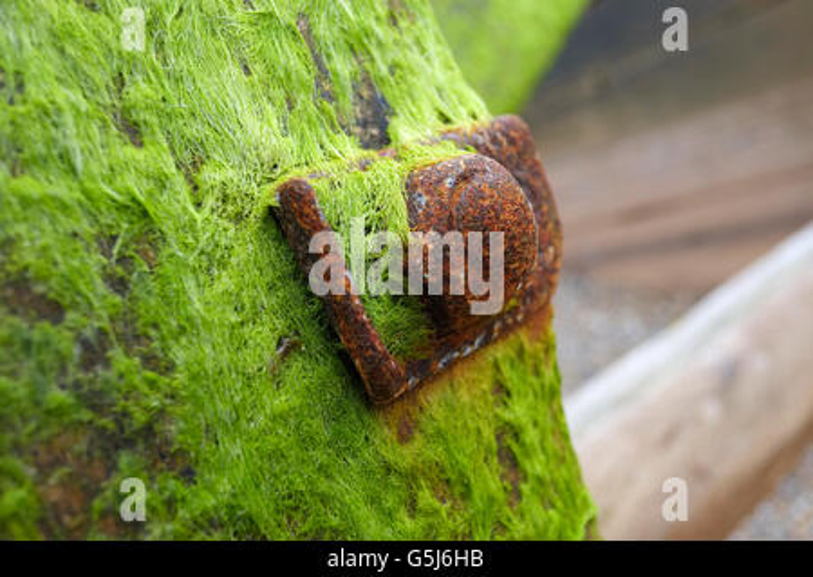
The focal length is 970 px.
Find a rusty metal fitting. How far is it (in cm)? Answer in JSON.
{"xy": [441, 210], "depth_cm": 28.9}
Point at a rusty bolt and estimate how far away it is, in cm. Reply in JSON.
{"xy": [467, 214], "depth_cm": 28.7}
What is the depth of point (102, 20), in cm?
25.9
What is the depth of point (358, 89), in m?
0.320
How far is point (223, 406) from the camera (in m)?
0.268
